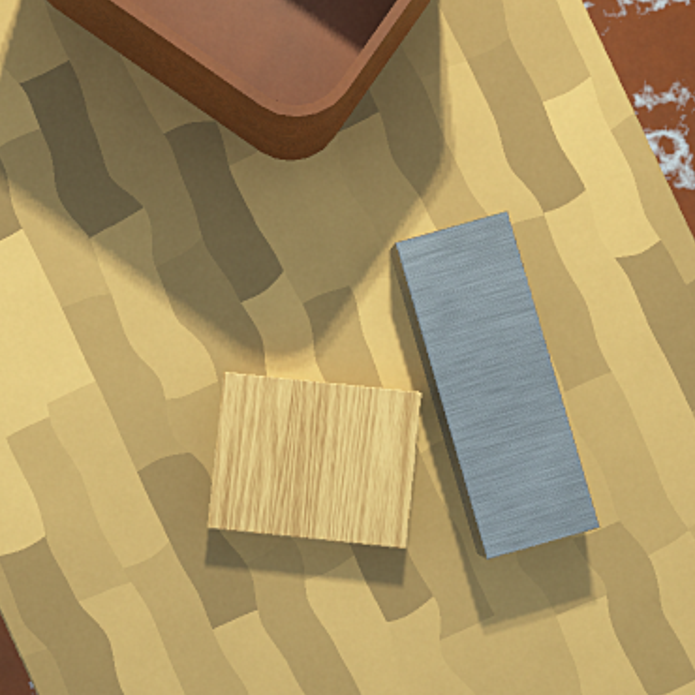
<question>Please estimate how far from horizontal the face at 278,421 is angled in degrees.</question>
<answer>0</answer>
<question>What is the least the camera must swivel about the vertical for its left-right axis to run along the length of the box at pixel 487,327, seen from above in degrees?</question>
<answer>74</answer>
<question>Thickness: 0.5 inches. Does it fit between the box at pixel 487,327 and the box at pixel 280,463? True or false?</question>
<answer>False.</answer>
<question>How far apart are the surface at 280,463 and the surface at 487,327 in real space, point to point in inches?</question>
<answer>6.1</answer>
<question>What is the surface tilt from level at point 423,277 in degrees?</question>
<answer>0</answer>
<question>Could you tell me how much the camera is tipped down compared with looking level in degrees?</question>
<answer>83</answer>
